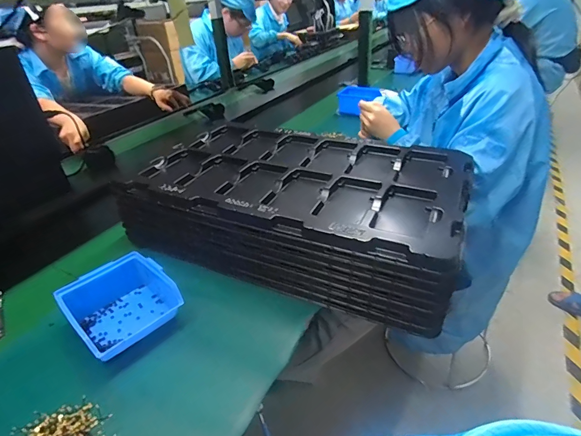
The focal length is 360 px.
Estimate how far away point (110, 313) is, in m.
0.475
